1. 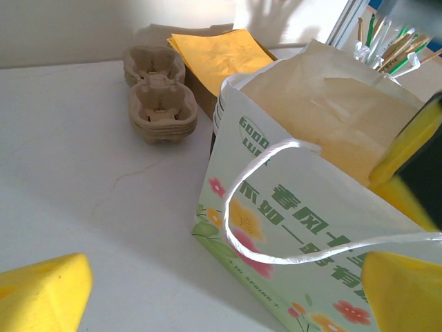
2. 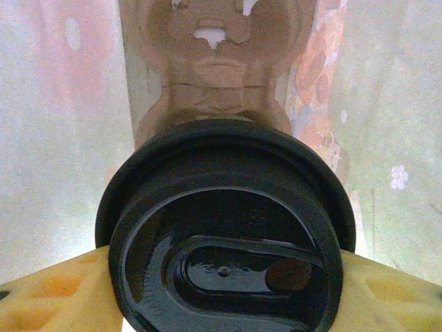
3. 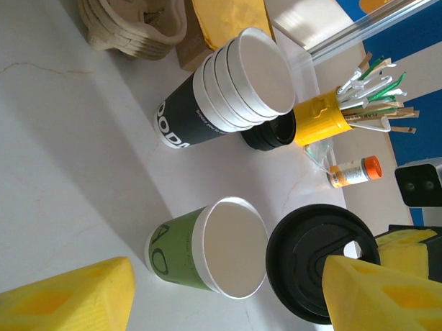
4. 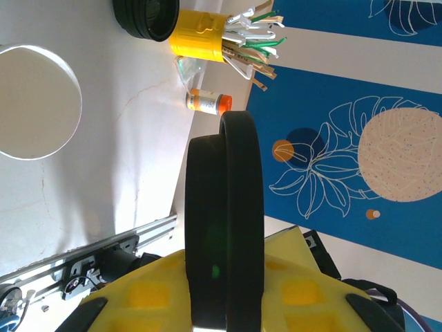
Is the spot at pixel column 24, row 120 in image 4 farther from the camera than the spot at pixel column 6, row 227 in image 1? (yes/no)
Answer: No
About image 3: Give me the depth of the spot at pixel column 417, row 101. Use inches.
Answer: 26.6in
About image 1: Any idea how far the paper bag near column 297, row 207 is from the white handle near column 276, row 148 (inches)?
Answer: 3.1in
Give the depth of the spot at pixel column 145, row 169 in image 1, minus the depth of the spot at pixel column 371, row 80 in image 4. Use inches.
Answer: -10.5in
